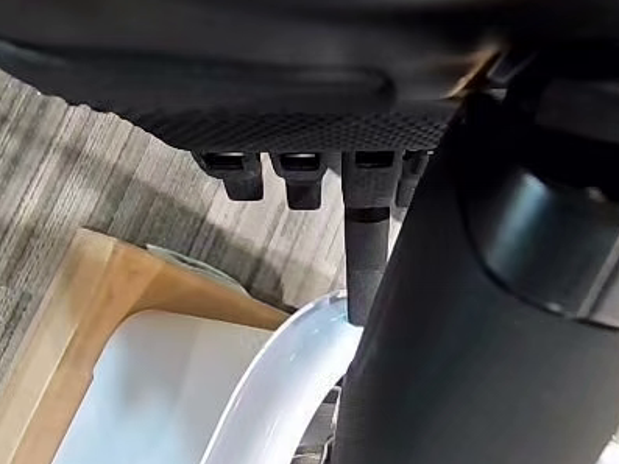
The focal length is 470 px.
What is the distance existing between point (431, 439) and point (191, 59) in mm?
72

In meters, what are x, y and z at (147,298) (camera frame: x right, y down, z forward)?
(-0.146, 0.061, 0.440)

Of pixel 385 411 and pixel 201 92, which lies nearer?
pixel 201 92

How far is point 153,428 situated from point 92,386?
136 millimetres

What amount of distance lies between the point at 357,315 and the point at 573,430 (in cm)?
13.0

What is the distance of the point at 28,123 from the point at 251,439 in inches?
18.57

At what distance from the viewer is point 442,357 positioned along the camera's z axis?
75 mm

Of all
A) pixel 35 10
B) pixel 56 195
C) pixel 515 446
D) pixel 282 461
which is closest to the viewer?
pixel 35 10

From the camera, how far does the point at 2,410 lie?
48.5 centimetres

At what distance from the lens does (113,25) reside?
0.056 metres

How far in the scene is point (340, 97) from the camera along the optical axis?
6.7 cm

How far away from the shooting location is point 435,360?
0.251 feet

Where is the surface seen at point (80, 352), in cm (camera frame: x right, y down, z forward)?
(-20.0, 10.7, 43.0)

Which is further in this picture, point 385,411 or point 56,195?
point 56,195

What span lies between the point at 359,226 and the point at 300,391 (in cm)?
8.7

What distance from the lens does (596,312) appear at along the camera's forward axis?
62 millimetres

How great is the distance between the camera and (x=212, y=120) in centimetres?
8.8

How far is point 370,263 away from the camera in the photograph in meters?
0.170

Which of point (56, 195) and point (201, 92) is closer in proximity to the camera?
point (201, 92)

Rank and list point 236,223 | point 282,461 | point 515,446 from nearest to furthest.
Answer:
point 515,446 < point 282,461 < point 236,223

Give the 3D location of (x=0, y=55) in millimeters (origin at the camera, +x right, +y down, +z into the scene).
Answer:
(-38, -22, 62)

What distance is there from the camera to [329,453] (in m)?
0.124

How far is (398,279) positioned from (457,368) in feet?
0.056
